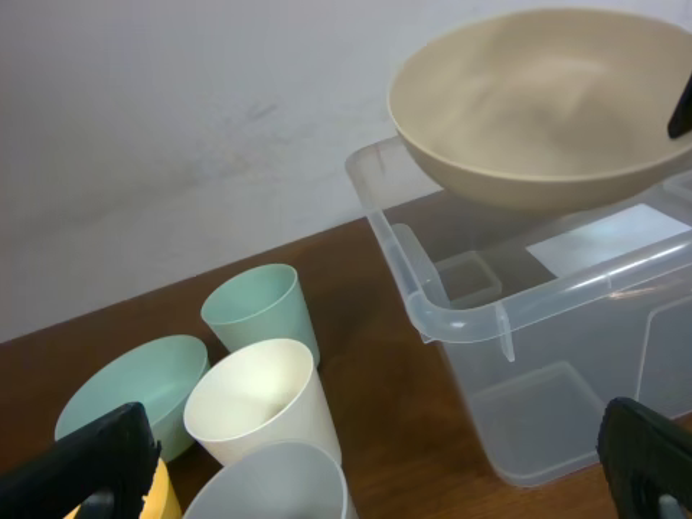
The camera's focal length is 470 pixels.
Teleop here — fingers closer to the container @ column 658, row 300 or the teal bowl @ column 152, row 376?
The answer is the container.
